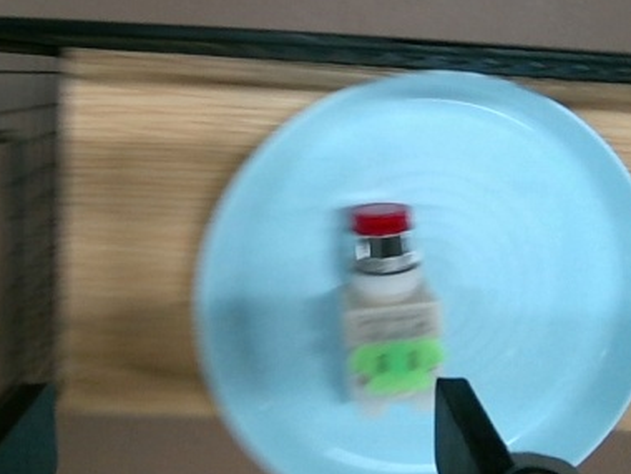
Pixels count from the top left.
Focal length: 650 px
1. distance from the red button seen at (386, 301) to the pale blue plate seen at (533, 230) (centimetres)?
Straight line: 7.1 centimetres.
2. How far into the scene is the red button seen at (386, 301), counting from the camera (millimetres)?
266 millimetres, roughly.
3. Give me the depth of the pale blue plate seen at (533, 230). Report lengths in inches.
Approximately 10.8 inches.
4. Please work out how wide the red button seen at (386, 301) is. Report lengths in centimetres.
I'd put it at 3.8 centimetres.
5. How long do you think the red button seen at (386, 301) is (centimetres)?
It measures roughly 8.3 centimetres.
